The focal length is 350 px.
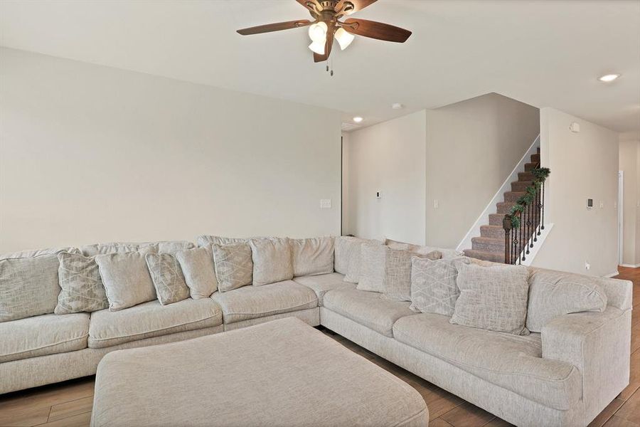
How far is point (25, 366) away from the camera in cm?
219

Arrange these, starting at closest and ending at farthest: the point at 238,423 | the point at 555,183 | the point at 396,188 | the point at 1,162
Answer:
the point at 238,423 → the point at 1,162 → the point at 555,183 → the point at 396,188

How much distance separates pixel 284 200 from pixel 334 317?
1.98 metres

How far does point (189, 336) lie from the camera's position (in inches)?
106

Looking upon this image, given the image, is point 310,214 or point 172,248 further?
point 310,214

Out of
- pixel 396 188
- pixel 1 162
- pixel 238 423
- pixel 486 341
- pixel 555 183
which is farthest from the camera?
pixel 396 188

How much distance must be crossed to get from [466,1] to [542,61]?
4.67 ft

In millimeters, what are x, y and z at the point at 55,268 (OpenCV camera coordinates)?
(-2014, 420, 2674)

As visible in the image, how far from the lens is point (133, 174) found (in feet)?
12.0

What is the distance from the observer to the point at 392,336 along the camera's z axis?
97.7 inches

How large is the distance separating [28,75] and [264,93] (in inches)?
89.8

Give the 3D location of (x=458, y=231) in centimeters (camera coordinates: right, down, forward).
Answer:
(219, 29, 556)

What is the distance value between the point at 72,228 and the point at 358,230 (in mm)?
4358

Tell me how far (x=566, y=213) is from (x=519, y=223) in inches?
46.0

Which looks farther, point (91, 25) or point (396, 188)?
point (396, 188)

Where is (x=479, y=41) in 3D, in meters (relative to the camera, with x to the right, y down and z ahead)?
(1.29, -1.38, 2.82)

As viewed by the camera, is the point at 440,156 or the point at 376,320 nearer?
the point at 376,320

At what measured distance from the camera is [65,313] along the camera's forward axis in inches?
101

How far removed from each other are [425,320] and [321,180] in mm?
2919

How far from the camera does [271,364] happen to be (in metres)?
1.78

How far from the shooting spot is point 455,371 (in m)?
2.07

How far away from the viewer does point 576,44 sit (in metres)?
2.83

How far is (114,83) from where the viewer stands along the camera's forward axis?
3.54m
